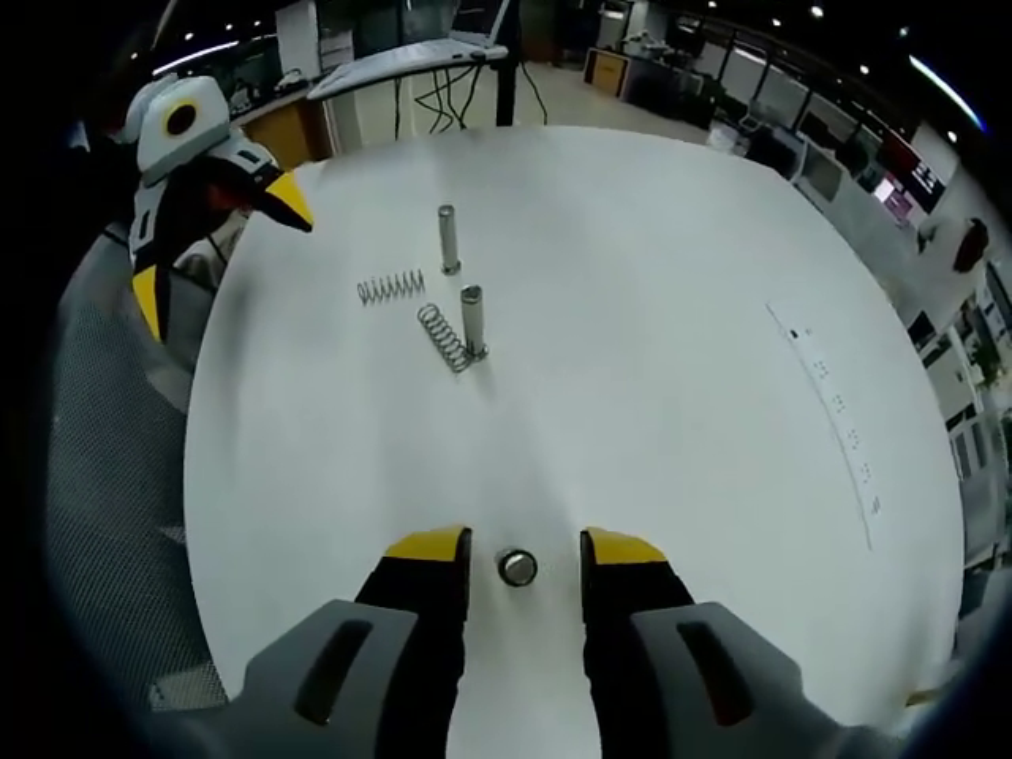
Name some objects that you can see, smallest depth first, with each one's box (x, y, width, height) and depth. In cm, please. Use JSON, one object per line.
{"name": "metal cylinder", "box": [495, 547, 43, 41], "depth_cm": 11.4}
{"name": "metal cylinder", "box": [460, 285, 27, 76], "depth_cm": 17.4}
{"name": "metal cylinder", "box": [438, 204, 22, 71], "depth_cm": 20.6}
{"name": "metal coil spring", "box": [417, 302, 54, 71], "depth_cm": 22.7}
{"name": "white desk", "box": [185, 126, 778, 631], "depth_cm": 23.3}
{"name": "metal coil spring", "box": [357, 270, 68, 35], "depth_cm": 24.5}

